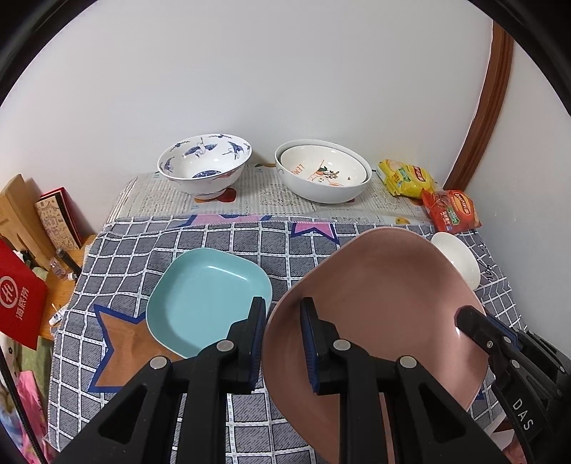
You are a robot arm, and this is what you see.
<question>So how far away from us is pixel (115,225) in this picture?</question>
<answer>Pixel (115,225) sits about 330mm away.</answer>
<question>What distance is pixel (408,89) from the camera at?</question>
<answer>Roughly 368mm from the viewpoint.</answer>
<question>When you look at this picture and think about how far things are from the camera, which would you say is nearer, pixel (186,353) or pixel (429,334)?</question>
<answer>Pretty sure it's pixel (429,334).</answer>
